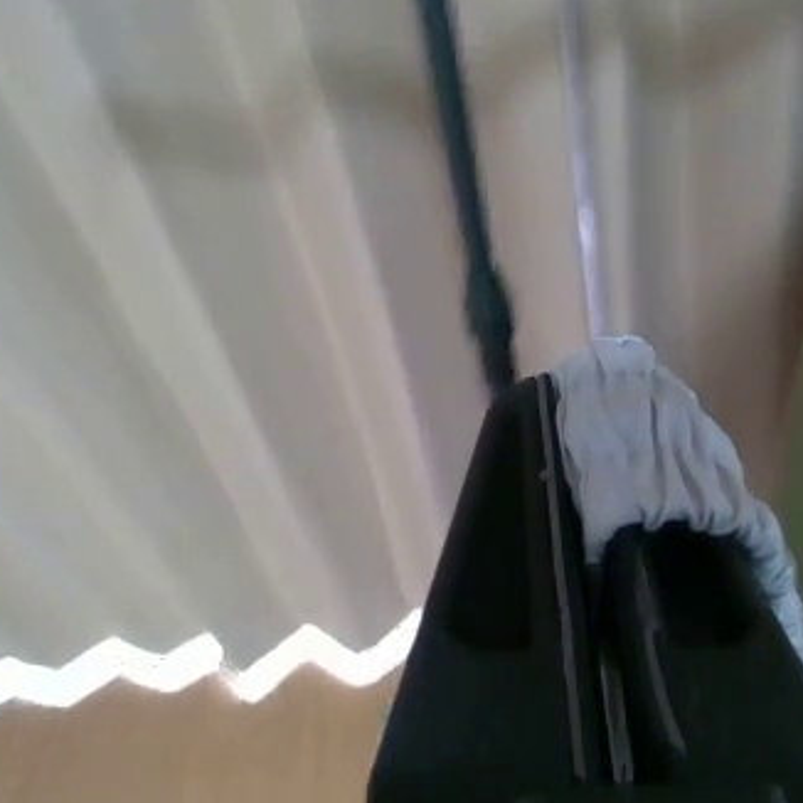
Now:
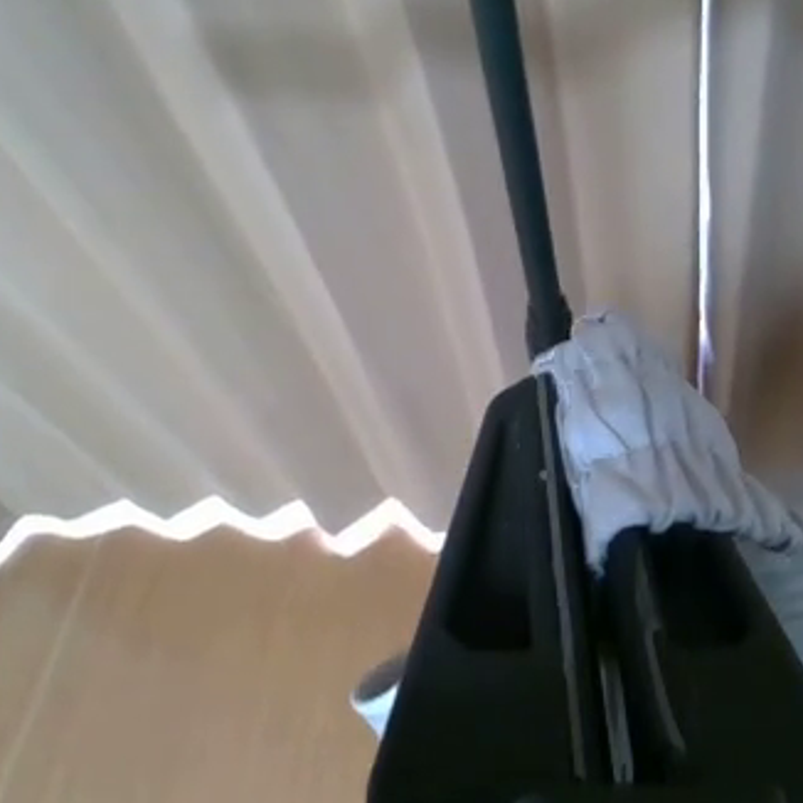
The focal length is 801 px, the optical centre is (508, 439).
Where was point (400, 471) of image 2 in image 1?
[318, 588]
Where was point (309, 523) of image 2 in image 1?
[215, 663]
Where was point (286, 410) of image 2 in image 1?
[191, 521]
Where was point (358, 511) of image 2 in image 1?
[269, 643]
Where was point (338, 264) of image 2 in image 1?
[245, 345]
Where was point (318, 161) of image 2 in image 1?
[225, 235]
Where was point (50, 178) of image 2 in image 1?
out of view
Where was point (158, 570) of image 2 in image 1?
[40, 748]
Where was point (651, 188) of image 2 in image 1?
[540, 232]
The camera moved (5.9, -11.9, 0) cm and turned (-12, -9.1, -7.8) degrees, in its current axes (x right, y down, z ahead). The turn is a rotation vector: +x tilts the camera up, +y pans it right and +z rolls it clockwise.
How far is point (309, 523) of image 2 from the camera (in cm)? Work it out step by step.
Same point in image 1: (215, 663)
Lens distortion: small
With the camera's turn undone = (215, 663) rotated by (12, 9.1, 7.8) degrees = (345, 454)
Shift in y = 454 − 523 = -69 px
Pixels from centre = 454 − 439 = 15 px
Depth = (focal length × move down − pixels from centre × move ahead) / shift = (801 × (-11.9) − 15 × 0) / (-69) = (-9531.9 − 0) / (-69) = -9531.9 / (-69) = 138.1 cm
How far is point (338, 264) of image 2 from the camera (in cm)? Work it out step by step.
Same point in image 1: (245, 345)
Lens distortion: small
With the camera's turn undone = (245, 345) rotated by (12, 9.1, 7.8) degrees = (397, 148)
Shift in y = 148 − 264 = -116 px
Pixels from centre = 148 − 439 = -291 px
Depth = (focal length × move down − pixels from centre × move ahead) / shift = (801 × (-11.9) − (-291) × 0) / (-116) = (-9531.9 − 0) / (-116) = -9531.9 / (-116) = 82.2 cm
